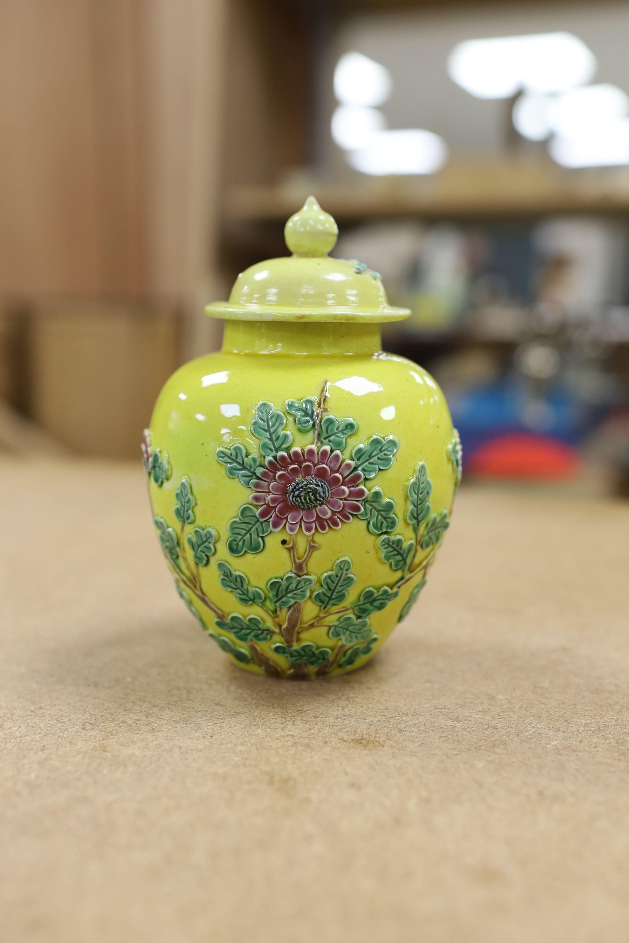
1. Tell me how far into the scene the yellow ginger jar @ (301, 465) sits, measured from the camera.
20.1 inches from the camera.
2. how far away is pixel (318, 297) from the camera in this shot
It's about 20.7 inches away.
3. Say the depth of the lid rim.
20.4 inches or so.
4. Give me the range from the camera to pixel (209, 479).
That's 20.4 inches.
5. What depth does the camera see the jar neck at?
Depth: 20.9 inches.
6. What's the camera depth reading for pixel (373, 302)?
I'd estimate 21.1 inches.
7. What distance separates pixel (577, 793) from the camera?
Somewhere near 19.0 inches.
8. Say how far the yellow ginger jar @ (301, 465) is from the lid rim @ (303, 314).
The distance is about 2.3 inches.
